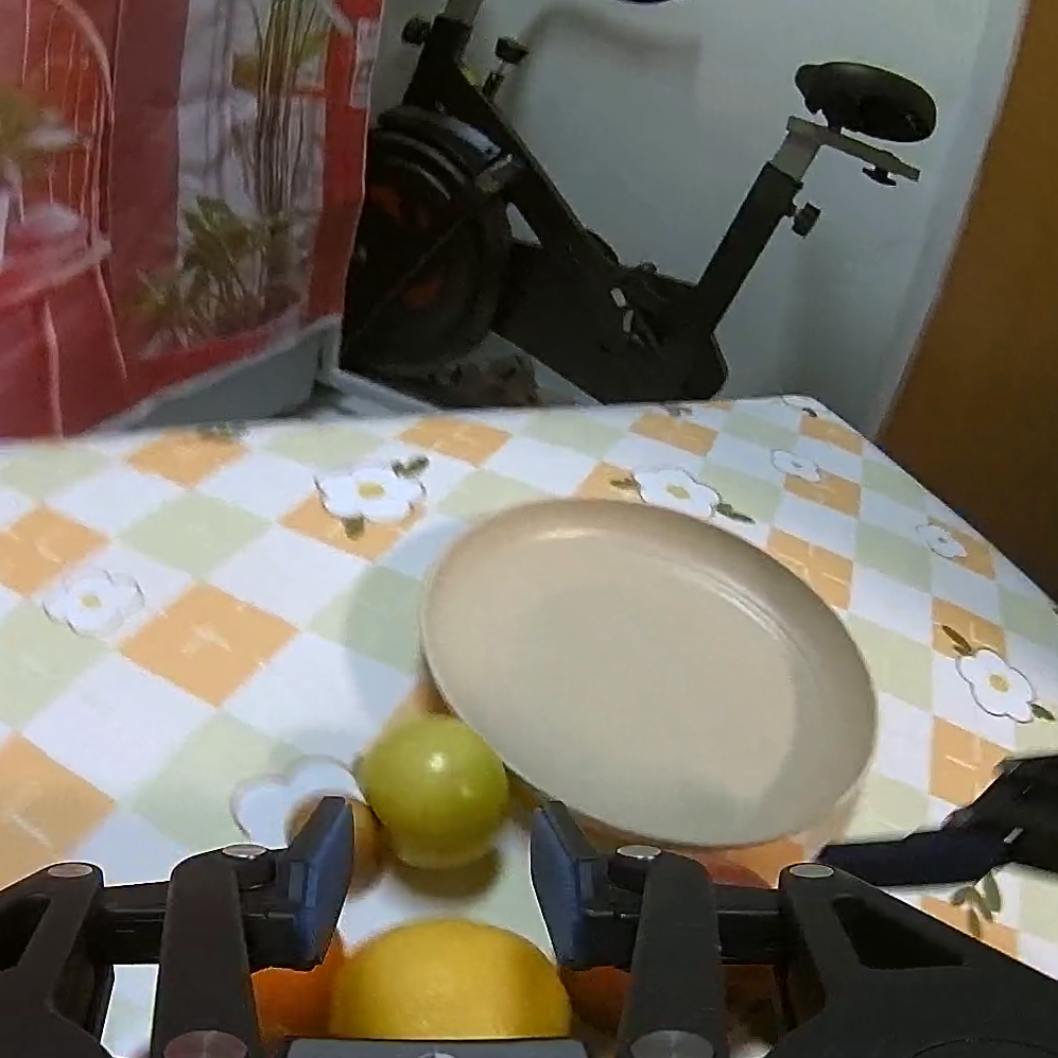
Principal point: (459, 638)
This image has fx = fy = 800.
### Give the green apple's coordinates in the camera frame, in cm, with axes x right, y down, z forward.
(-0.1, 4.6, 22.8)

